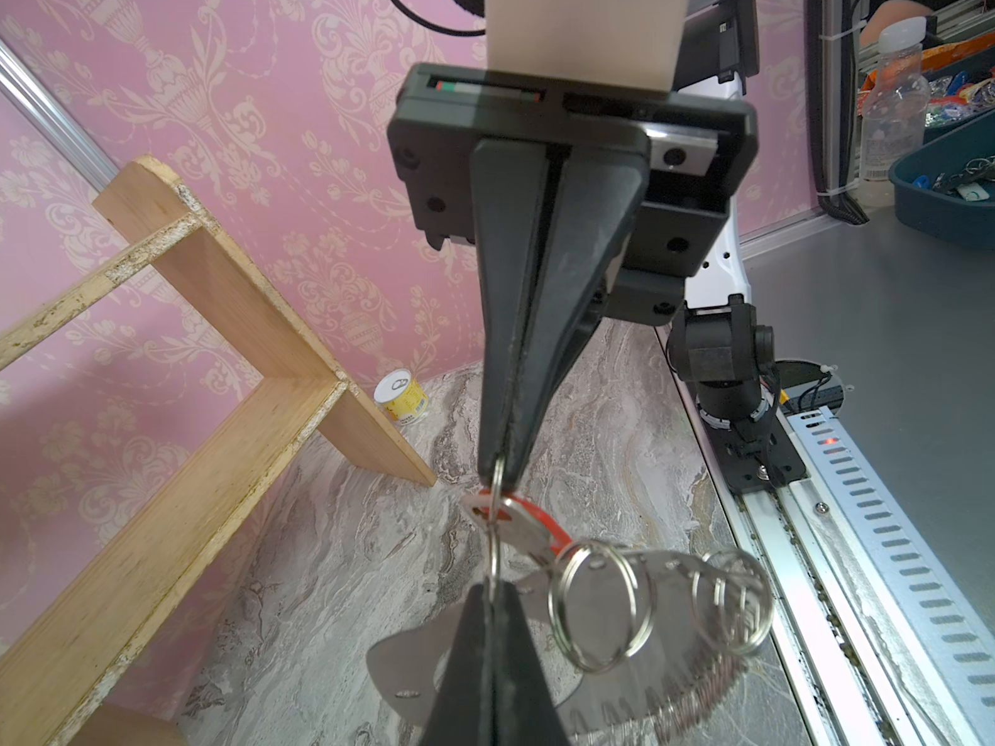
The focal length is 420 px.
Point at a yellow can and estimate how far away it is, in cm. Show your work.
Pixel: (400, 396)
Endpoints: (386, 376), (415, 419)
Span in pixels = √((415 − 386)² + (419 − 376)²) = 52 px
Real span ≈ 9.0 cm
Depth = focal length × real span / span in pixels = 420 × 9.0 / 52 = 72.7 cm
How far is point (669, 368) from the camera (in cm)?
56.1
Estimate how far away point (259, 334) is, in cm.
51.3
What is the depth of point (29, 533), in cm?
49.9
